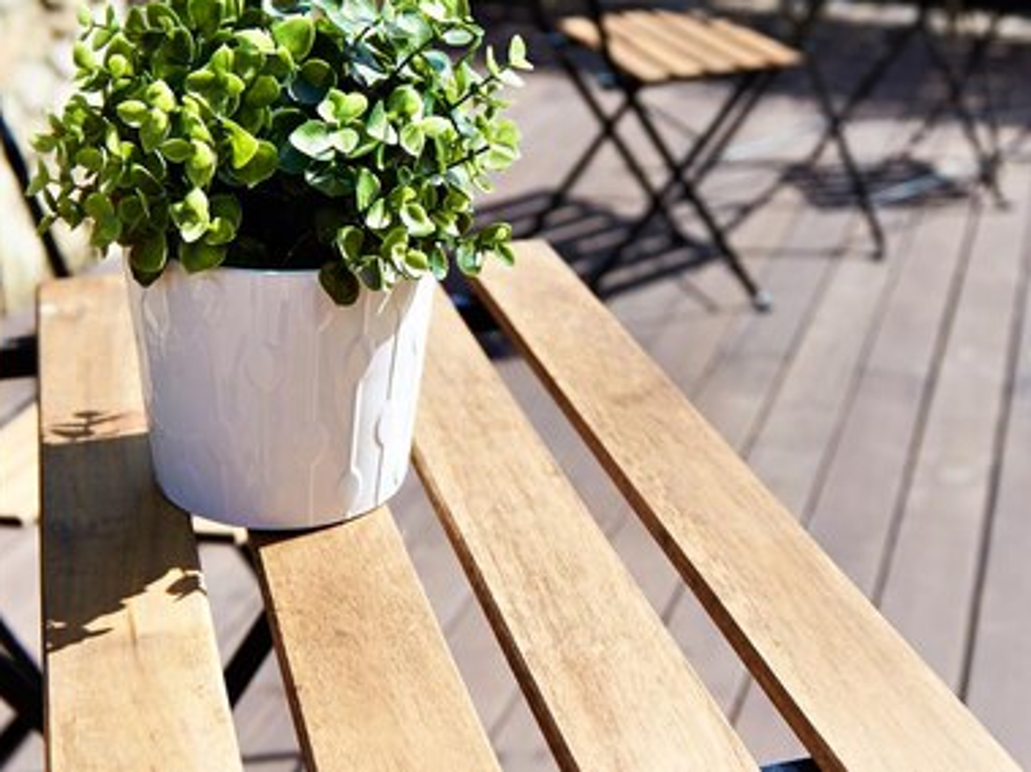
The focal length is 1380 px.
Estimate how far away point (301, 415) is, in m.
0.879
